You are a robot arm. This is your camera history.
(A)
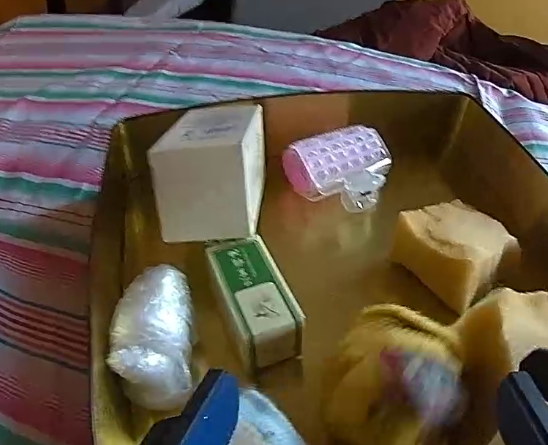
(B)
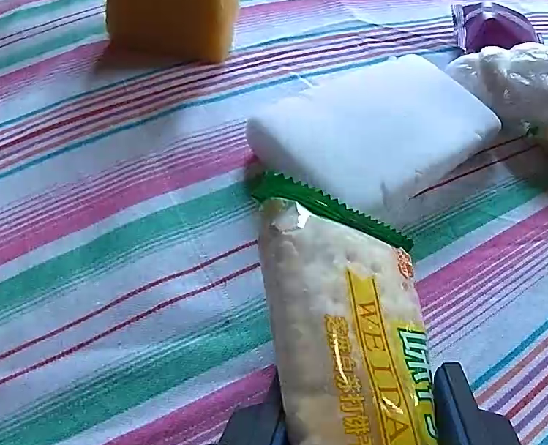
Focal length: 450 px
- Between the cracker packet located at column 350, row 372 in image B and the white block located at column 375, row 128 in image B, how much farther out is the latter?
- approx. 5.4cm
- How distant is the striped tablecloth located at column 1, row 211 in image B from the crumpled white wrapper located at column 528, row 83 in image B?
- approx. 22.5cm
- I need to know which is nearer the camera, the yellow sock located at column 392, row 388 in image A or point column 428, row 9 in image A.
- the yellow sock located at column 392, row 388 in image A
